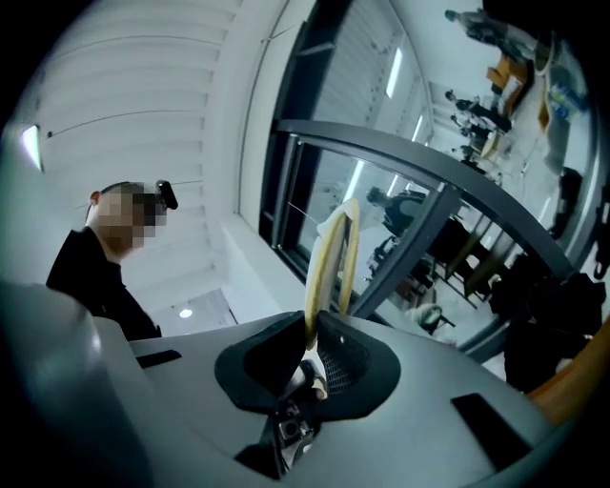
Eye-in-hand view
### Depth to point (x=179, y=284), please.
The camera is 155.5 cm from point (x=179, y=284).

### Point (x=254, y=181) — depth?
105.0 cm or so.

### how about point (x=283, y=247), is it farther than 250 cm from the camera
Nope

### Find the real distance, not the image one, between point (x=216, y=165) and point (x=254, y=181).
It comes to 43.7 cm.

